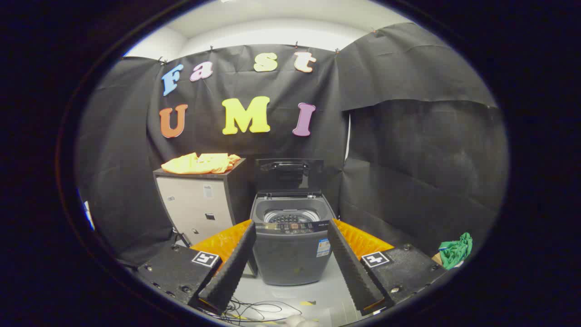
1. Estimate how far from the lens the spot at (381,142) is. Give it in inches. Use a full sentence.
The spot at (381,142) appears at a camera distance of 30.5 in.
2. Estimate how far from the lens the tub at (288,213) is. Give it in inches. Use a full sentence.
The tub at (288,213) appears at a camera distance of 30.1 in.
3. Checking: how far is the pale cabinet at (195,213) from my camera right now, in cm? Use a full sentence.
The camera is separated from the pale cabinet at (195,213) by 53.0 cm.
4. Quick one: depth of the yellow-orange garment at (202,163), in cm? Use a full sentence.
Relative to the camera, the yellow-orange garment at (202,163) sits at a depth of 52.1 cm.
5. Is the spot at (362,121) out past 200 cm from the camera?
no
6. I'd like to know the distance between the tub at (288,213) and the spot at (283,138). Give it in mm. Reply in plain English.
Straight-line distance, the tub at (288,213) to the spot at (283,138): 632 mm.
